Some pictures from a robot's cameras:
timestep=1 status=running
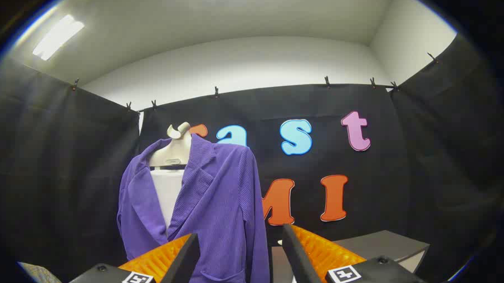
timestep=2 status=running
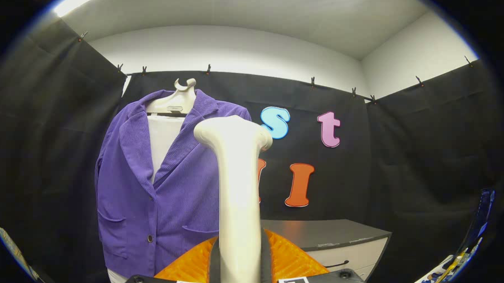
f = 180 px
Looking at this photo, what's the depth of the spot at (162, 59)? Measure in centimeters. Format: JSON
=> {"answer_cm": 175.5}
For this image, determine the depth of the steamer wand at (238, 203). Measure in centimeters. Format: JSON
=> {"answer_cm": 11.9}
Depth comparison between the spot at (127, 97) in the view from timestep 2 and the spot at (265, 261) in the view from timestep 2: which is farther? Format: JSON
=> {"answer": "spot at (127, 97) in the view from timestep 2"}
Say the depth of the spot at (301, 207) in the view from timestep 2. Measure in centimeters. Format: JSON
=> {"answer_cm": 106.1}
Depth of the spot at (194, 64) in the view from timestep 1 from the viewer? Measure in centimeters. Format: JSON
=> {"answer_cm": 203.6}
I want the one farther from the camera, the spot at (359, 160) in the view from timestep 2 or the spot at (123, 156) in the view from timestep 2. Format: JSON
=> {"answer": "spot at (359, 160) in the view from timestep 2"}
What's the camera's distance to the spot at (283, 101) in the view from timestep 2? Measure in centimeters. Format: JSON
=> {"answer_cm": 123.9}
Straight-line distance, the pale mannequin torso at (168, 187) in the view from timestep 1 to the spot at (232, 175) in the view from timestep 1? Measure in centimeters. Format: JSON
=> {"answer_cm": 18.1}
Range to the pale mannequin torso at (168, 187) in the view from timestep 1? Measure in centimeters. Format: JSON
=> {"answer_cm": 43.4}
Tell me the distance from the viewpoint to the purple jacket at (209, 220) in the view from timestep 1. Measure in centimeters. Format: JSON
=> {"answer_cm": 37.8}
